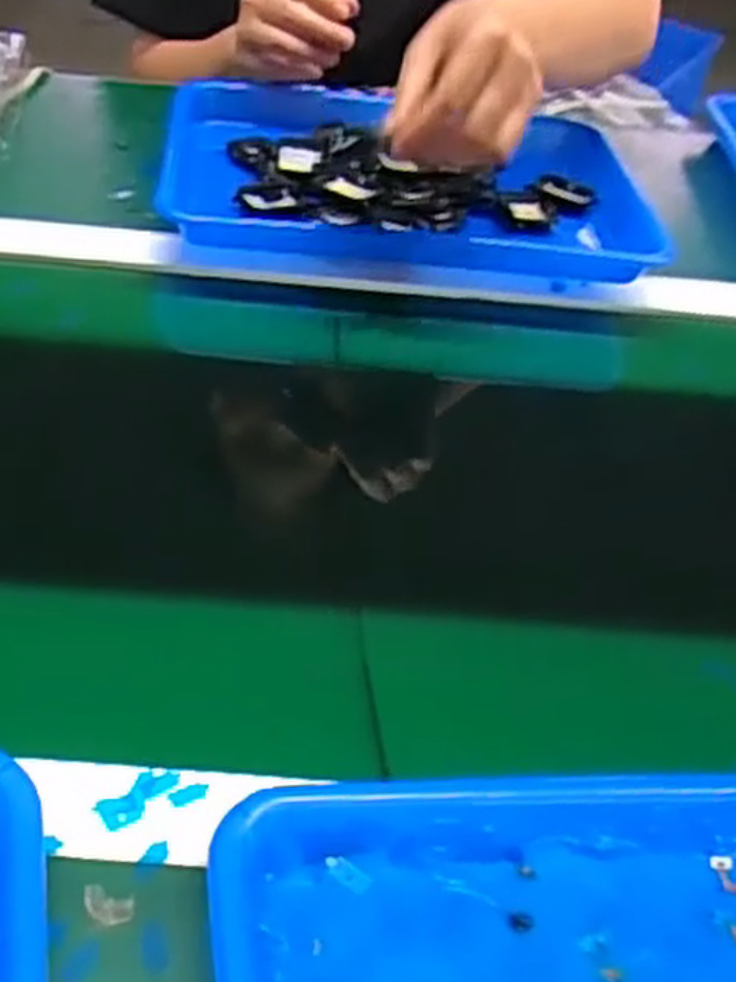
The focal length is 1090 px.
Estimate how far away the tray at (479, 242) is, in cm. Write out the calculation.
Edge pixels: (156, 188), (670, 238)
True size ≈ 37.0 cm
Size in pixels = √((670 - 156)² + (238 - 188)²) = 516 px
Distance = focal length × true size / size in pixels = 1090 × 37.0 / 516 = 78.2 cm
